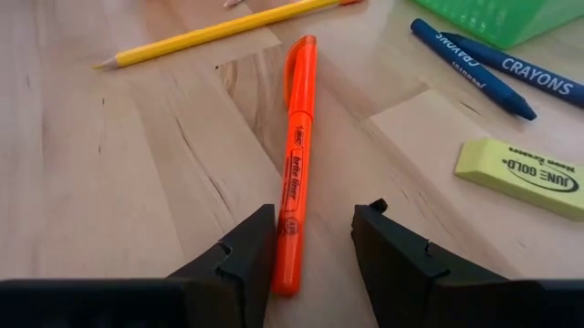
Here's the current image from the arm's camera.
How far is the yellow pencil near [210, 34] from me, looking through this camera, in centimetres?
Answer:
16.4 cm.
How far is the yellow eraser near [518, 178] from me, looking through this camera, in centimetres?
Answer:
10.6 cm.
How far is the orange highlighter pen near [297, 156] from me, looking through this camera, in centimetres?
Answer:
11.1 cm.
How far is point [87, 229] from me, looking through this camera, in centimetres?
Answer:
10.7 cm.
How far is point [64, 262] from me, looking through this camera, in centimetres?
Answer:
10.1 cm.
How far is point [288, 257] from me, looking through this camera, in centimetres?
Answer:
9.3 cm.
